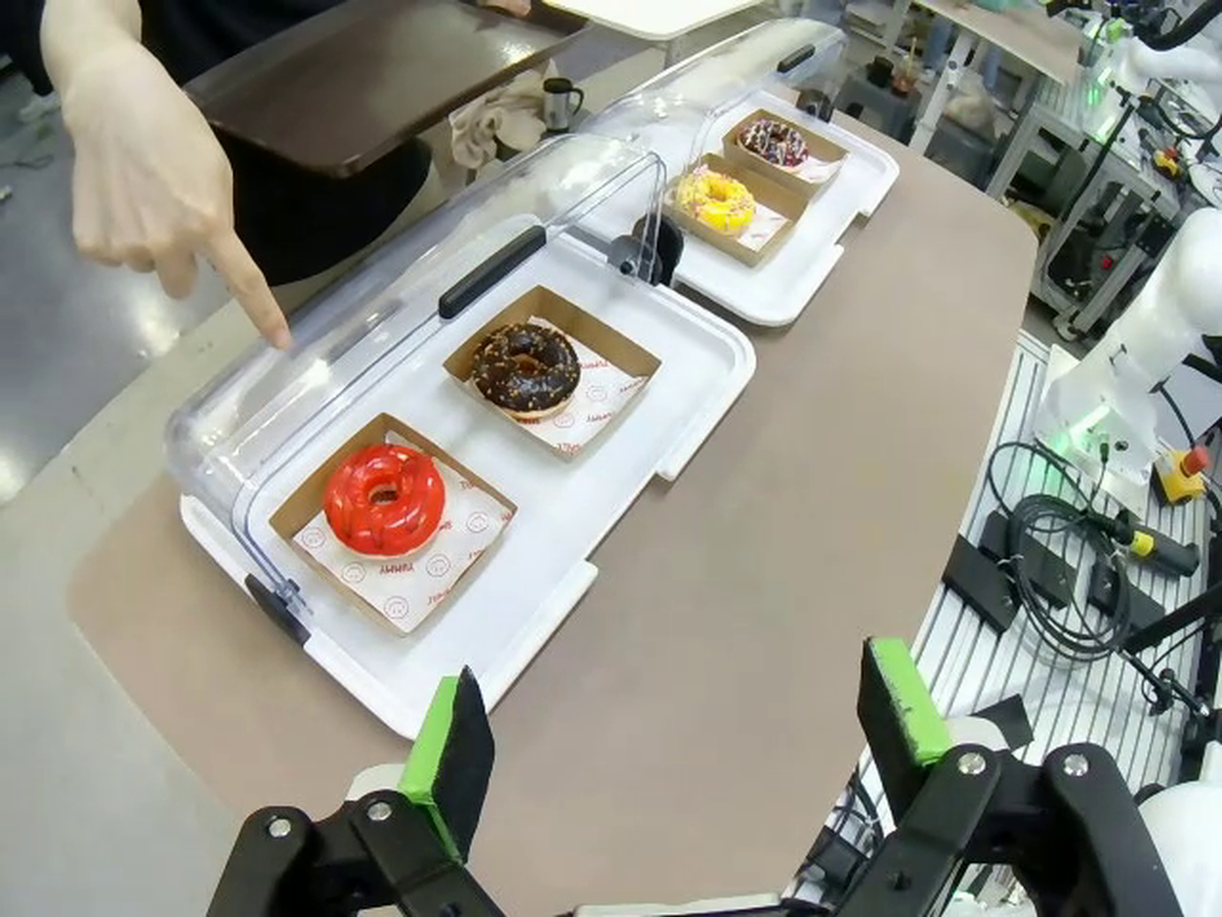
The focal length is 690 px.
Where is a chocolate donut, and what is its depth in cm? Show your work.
Location: (527, 371)
Endpoints: (480, 346), (574, 393)
Size in pixels = sqrt((574 - 480)**2 + (393 - 346)**2) = 105 px
Physical size ~ 9.0 cm
Distance from the camera = focal length * physical size / size in pixels = 690 * 9.0 / 105 = 59.1 cm
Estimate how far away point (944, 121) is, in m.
2.143
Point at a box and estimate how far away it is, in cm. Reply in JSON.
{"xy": [302, 507], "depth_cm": 49.3}
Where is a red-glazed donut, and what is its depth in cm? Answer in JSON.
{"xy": [384, 501], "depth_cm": 49.7}
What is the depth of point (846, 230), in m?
0.790
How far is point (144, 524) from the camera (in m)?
0.485
